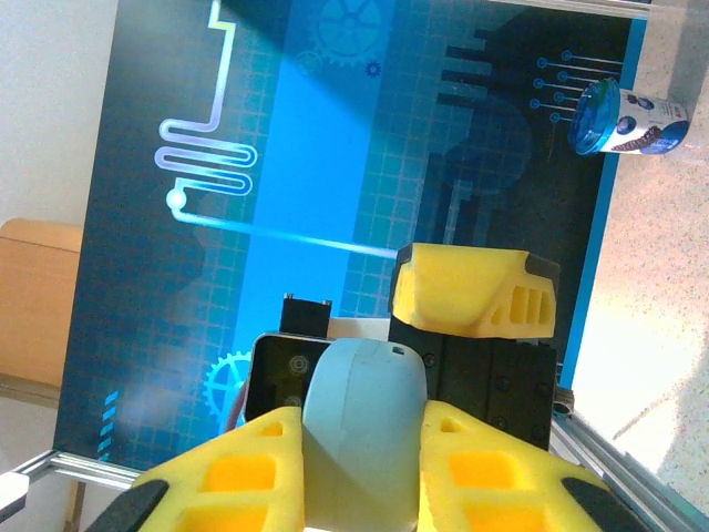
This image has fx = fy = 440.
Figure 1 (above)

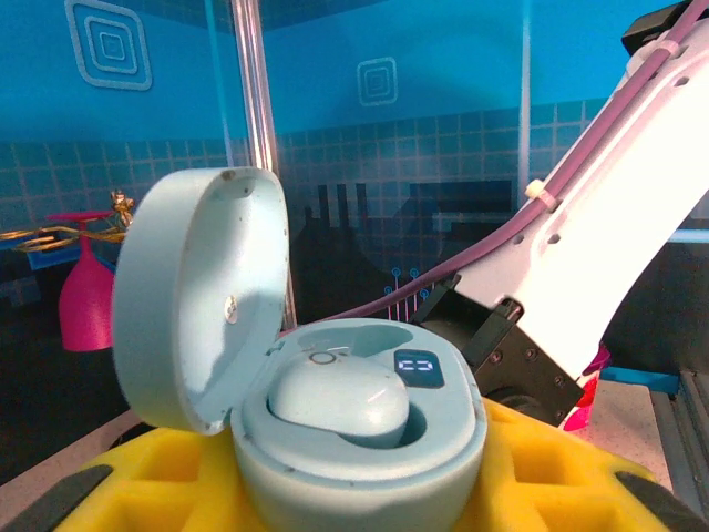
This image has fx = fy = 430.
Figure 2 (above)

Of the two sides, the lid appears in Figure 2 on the left.
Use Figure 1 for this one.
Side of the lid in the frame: right.
